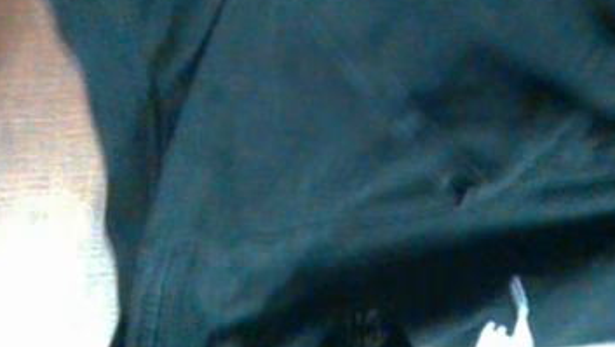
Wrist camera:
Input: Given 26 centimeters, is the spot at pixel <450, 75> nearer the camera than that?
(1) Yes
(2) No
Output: (1) Yes
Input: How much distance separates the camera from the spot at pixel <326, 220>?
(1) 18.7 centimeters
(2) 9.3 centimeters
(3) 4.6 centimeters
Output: (1) 18.7 centimeters
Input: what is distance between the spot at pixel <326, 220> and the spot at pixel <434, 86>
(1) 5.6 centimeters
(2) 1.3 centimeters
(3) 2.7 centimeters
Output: (1) 5.6 centimeters
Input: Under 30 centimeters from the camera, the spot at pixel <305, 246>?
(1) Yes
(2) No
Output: (1) Yes
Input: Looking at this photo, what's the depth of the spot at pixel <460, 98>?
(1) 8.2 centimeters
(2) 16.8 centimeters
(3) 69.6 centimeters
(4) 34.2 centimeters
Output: (2) 16.8 centimeters
